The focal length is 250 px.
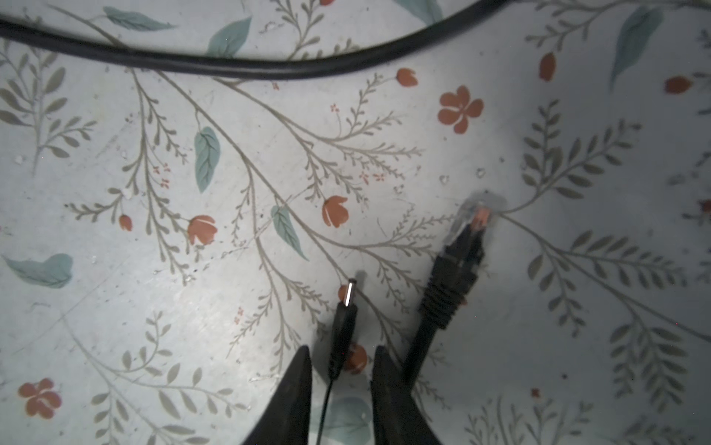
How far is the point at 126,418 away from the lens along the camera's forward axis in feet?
0.335

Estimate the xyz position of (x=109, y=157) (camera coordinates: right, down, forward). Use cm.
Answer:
(-9.3, -2.2, 9.9)

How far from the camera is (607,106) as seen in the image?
96 millimetres

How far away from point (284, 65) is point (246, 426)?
0.135m

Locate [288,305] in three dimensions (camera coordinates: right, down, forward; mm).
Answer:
(-22, 33, 100)

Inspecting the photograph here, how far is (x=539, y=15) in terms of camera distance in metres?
0.095

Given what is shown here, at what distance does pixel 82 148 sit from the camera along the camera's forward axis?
0.099 meters

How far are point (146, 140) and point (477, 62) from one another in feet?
0.435

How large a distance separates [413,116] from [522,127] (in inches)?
1.68

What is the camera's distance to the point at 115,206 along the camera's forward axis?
9.9cm

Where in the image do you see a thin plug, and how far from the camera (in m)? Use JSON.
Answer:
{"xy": [346, 308], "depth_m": 0.097}

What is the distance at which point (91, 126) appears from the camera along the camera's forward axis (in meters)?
0.098

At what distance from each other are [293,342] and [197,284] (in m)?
0.044

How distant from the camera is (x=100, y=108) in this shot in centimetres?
9.8

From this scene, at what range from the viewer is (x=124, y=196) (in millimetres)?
99

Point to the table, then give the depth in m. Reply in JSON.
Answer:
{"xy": [154, 270], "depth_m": 0.100}
